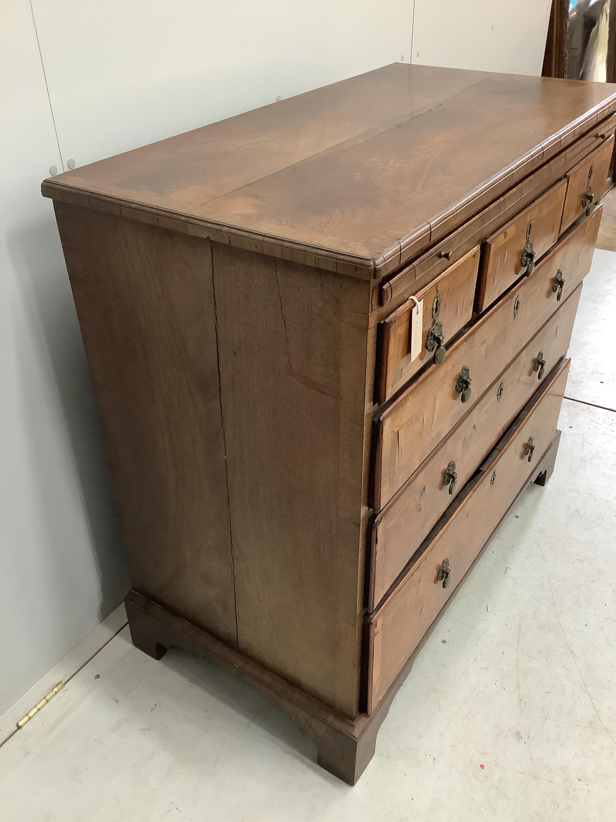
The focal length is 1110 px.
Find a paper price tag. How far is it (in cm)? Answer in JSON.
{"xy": [415, 328], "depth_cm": 150.8}
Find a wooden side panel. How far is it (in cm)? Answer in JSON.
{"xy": [294, 464], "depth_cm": 161.9}
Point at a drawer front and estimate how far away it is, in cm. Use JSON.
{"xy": [457, 540], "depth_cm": 199.8}
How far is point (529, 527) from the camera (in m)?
2.443
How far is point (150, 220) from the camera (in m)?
1.530
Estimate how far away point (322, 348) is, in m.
1.487
